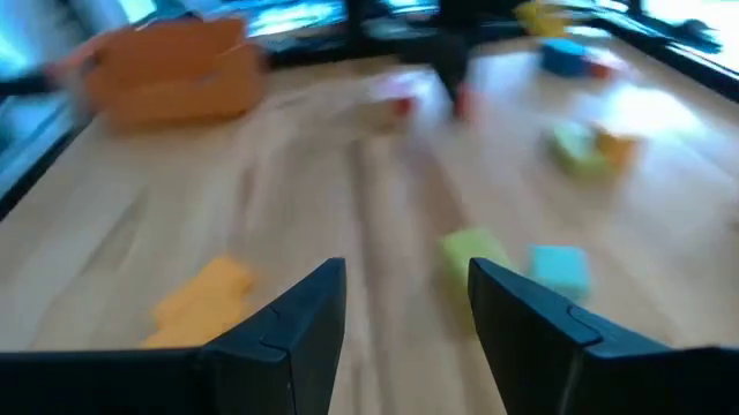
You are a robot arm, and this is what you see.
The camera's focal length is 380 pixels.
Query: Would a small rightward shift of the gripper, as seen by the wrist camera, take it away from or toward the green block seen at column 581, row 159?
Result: toward
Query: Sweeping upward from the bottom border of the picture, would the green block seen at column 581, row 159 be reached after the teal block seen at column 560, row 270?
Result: yes
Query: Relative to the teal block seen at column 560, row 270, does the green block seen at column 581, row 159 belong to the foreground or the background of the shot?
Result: the background
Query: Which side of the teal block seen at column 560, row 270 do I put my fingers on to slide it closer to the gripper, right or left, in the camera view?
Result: right
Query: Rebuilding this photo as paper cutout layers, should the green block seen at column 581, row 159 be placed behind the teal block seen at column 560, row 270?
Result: yes
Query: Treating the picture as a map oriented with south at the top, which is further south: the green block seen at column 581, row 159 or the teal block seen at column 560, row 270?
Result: the green block
